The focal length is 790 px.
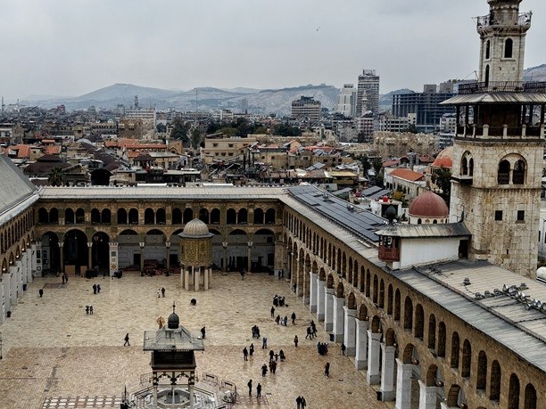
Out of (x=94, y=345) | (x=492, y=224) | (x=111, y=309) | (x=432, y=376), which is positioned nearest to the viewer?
(x=432, y=376)

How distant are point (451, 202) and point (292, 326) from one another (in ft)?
62.2

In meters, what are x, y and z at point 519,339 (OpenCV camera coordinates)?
(8.85, 4.90, 29.72)

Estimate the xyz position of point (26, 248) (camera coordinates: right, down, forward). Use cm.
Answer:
(-2397, 425, 7499)

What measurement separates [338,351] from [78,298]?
26.7 metres

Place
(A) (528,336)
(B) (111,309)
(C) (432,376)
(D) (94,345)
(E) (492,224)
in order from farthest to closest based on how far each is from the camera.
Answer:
(B) (111,309) → (D) (94,345) → (E) (492,224) → (C) (432,376) → (A) (528,336)

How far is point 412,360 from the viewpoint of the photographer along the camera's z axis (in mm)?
41081

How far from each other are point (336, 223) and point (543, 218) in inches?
1142

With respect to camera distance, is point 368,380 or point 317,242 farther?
point 317,242

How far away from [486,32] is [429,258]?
12.7 metres

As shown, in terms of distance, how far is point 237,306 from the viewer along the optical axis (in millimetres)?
68195

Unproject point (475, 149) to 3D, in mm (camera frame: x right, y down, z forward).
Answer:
(10917, -2965, 44741)

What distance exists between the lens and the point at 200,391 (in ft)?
151

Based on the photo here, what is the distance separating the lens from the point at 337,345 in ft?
186

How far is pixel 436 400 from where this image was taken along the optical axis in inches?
1541

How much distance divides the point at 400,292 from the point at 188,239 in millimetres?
35817

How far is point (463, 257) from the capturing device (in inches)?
1783

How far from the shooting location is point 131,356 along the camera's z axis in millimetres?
52556

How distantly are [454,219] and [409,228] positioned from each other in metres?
5.27

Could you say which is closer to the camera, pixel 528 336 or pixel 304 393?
pixel 528 336

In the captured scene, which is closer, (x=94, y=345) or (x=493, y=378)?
(x=493, y=378)

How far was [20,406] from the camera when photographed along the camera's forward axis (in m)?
42.3

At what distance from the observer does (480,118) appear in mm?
45151
